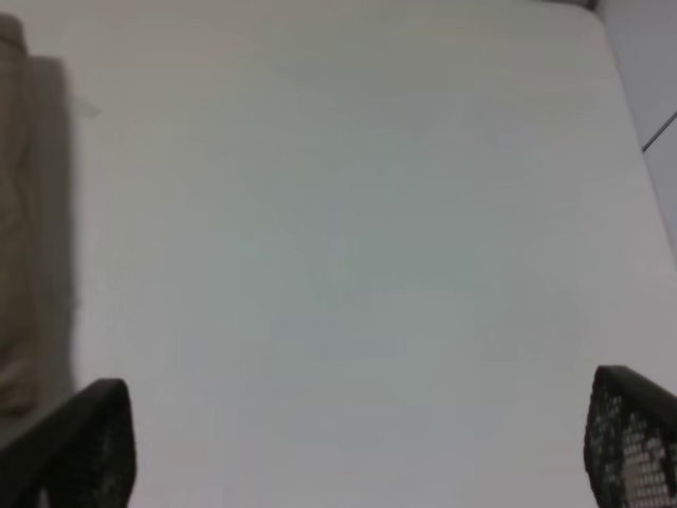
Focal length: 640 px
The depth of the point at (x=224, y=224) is 43 centimeters.
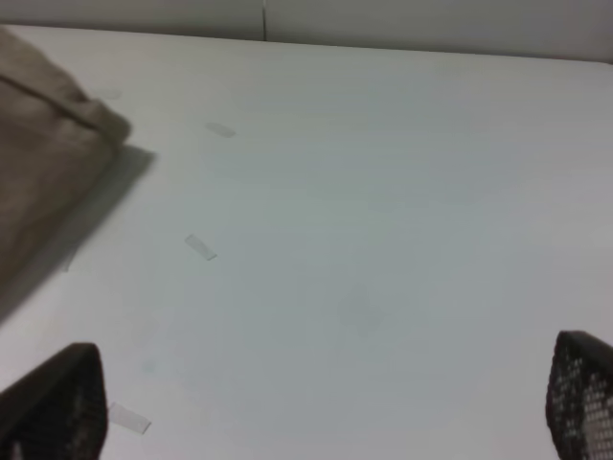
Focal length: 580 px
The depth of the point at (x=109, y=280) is 43 centimeters.
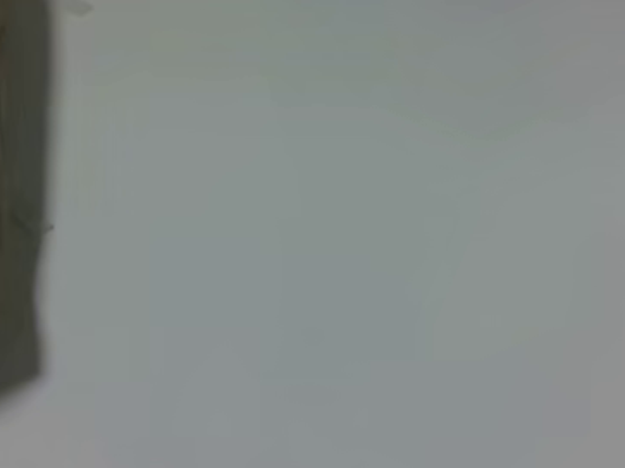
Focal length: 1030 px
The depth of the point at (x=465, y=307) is 45 centimeters.
